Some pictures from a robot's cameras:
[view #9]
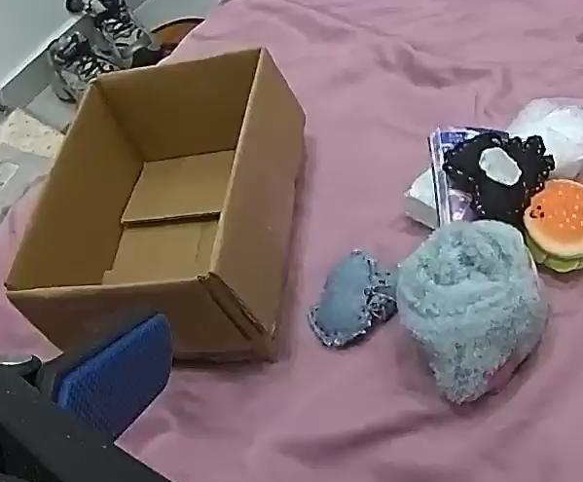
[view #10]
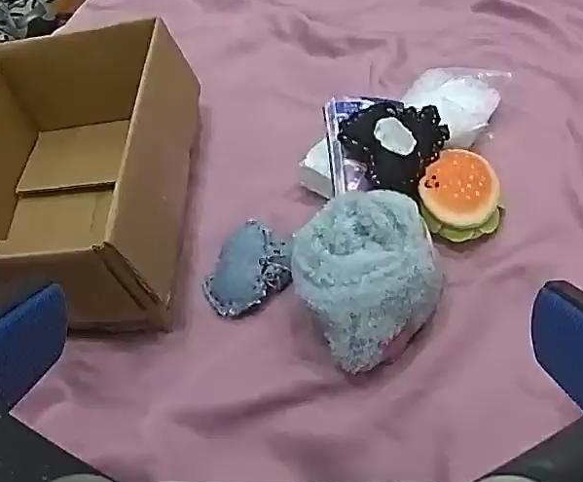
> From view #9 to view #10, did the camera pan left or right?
Right
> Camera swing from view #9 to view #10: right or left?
Right
